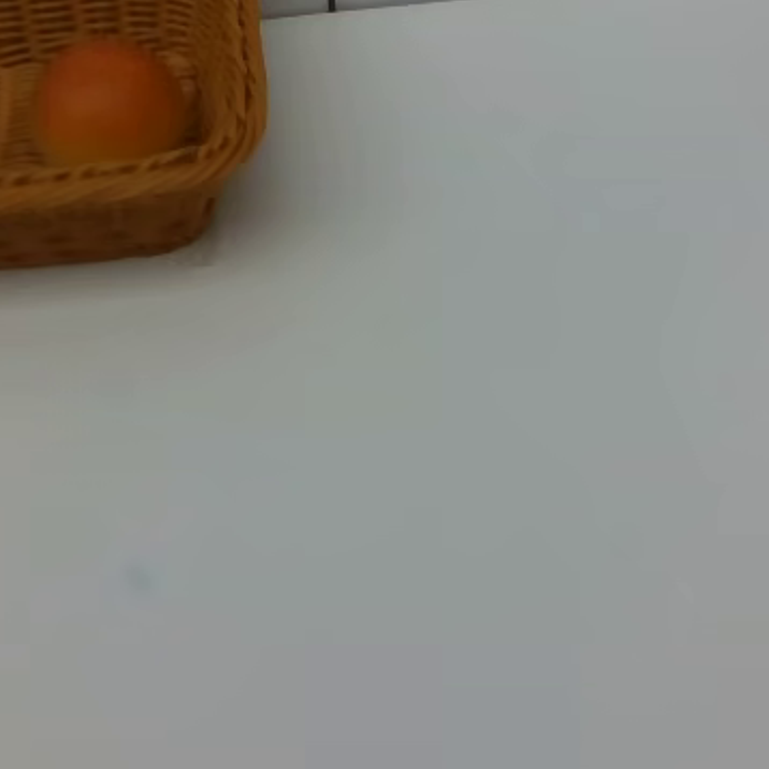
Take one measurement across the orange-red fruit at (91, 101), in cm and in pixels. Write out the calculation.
Actual size ≈ 6.2 cm
Edges: (38, 108), (181, 91)
Size in pixels = sqrt((181 - 38)^2 + (108 - 91)^2) = 144 px
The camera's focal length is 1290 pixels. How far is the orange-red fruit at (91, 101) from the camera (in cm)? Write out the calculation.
Distance from the camera = focal length * actual size / size in pixels = 1290 * 6.2 / 144 = 55.5 cm
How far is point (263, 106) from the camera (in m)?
0.519
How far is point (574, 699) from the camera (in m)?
0.399
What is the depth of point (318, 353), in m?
0.510
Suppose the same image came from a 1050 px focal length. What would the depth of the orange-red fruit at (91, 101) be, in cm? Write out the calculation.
Distance from the camera = focal length * actual size / size in pixels = 1050 * 6.2 / 144 = 45.2 cm
